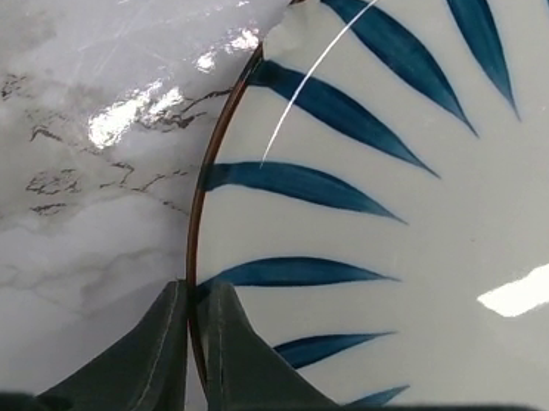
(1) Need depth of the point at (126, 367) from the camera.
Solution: 8.8 centimetres.
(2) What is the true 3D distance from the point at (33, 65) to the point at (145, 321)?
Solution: Around 7.6 centimetres, point to point.
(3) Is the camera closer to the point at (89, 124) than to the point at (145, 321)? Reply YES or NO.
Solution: NO.
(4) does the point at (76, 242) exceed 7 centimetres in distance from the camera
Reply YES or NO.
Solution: YES.
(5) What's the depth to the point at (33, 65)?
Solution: 14.4 centimetres or so.
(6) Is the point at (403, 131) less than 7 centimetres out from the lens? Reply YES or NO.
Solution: NO.
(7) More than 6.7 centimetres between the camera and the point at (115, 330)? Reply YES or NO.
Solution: YES.
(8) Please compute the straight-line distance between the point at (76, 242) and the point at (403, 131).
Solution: Somewhere around 9.1 centimetres.
